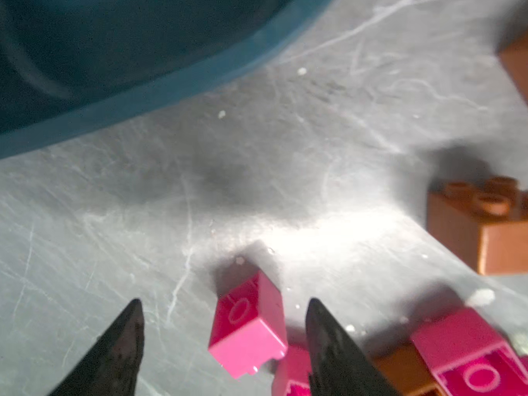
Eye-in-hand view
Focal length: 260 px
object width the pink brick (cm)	4.0
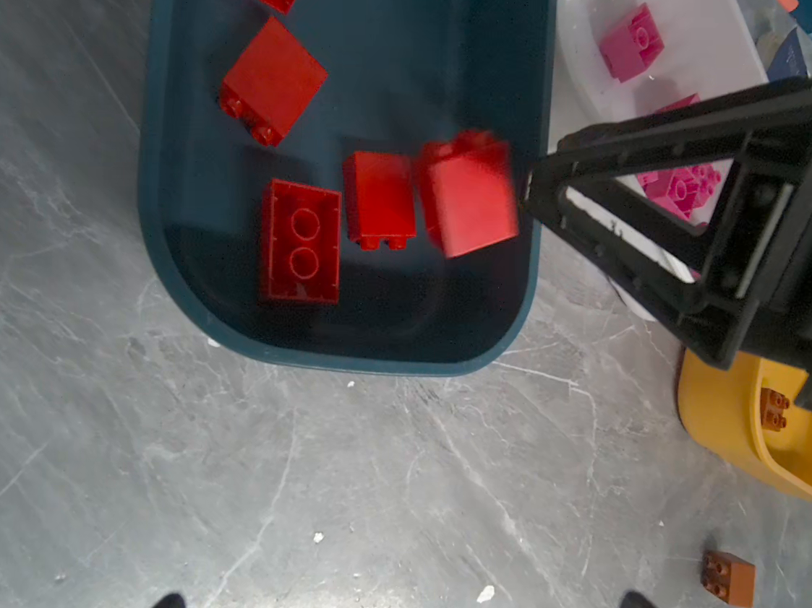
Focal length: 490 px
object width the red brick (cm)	3.9
